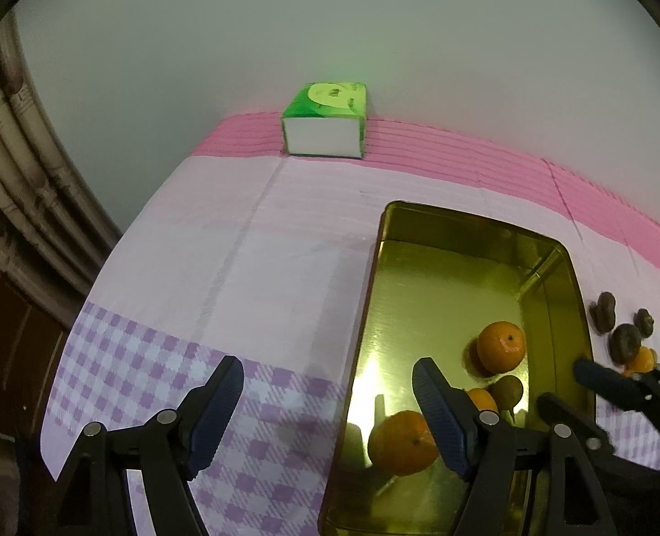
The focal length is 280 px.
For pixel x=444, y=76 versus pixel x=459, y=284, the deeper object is pixel x=444, y=76.
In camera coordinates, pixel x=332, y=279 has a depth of 22.6 centimeters.
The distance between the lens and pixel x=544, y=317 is 19.8 centimeters.
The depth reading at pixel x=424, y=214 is 21.2 centimeters.
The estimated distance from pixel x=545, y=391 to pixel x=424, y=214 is 18.0 centimeters.
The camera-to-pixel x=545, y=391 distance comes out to 16.1 centimeters.
